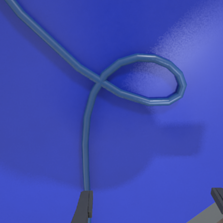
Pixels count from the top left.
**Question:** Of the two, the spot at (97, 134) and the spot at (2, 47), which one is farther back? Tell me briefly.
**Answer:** Probably the spot at (97, 134).

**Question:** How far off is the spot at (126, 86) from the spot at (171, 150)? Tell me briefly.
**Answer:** Approximately 0.051 m.

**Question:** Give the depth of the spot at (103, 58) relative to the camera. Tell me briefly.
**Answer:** Close to 0.130 m.

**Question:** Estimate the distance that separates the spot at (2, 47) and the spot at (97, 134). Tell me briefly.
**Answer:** ~0.068 m

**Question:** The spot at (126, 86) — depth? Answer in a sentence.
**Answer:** The camera is 0.137 m from the spot at (126, 86).

